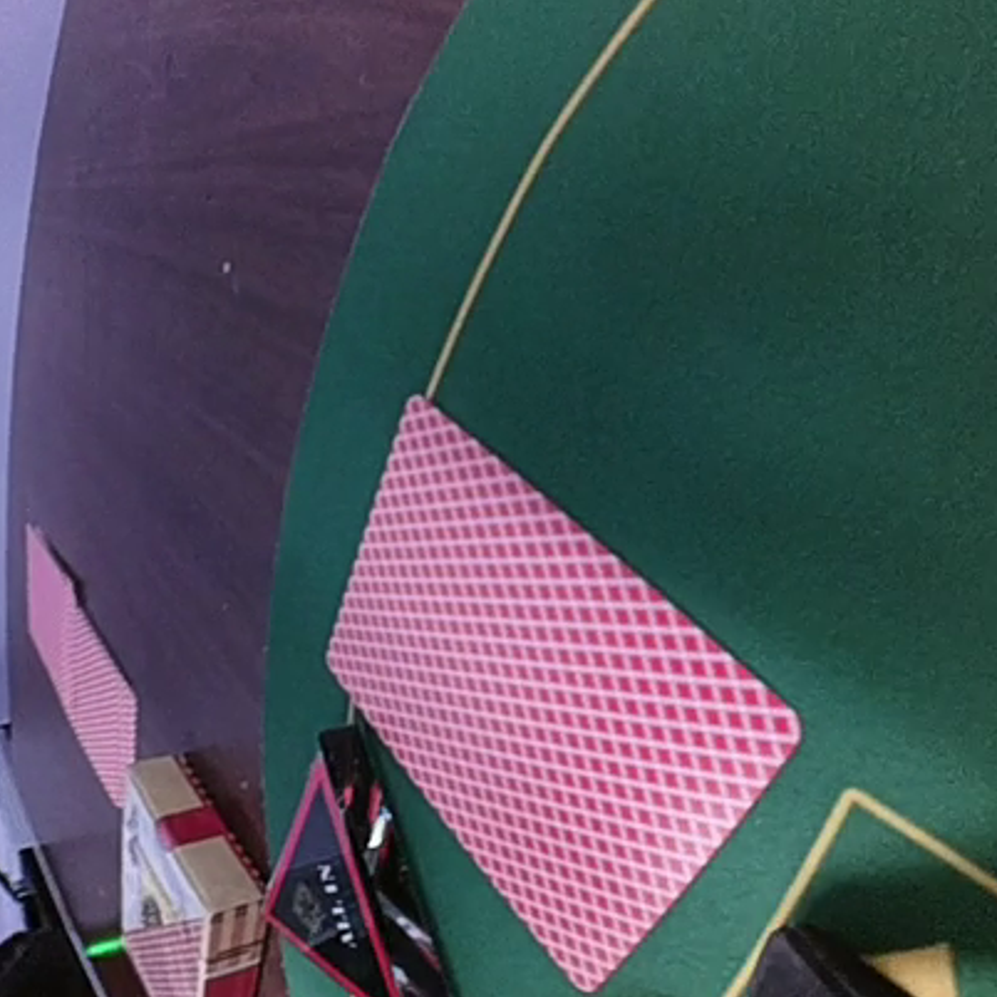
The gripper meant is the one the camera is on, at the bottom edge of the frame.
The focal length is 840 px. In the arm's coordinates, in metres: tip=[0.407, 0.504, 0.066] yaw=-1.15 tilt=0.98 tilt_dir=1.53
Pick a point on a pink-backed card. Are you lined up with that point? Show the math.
Pink-backed card: pixel (591, 742)
Going straight down, the gripper lands at: (626, 901)
Gap right in the image ≈ -0.007 m
Gap up in the image ≈ 0.024 m
Image right, in the arm's axes = (cos(yaw), sin(yaw)) = (cos(-1.15), sin(-1.15)) = (0.408, -0.913)
Image up, in the arm's axes = (-sin(yaw), cos(yaw)) = (0.913, 0.408)
Move = gap right × image right + gap up × image up = -0.007 × (0.408, -0.913) + 0.024 × (0.913, 0.408) = (0.019, 0.016) m
Target = tip + move = (0.407, 0.504) + (0.019, 0.016) = (0.426, 0.520) m
Distance to move = √(0.019² + 0.016²) = 0.025 m
Lined up (within 0.02 m)? 0.025 ≥ 0.02, so no
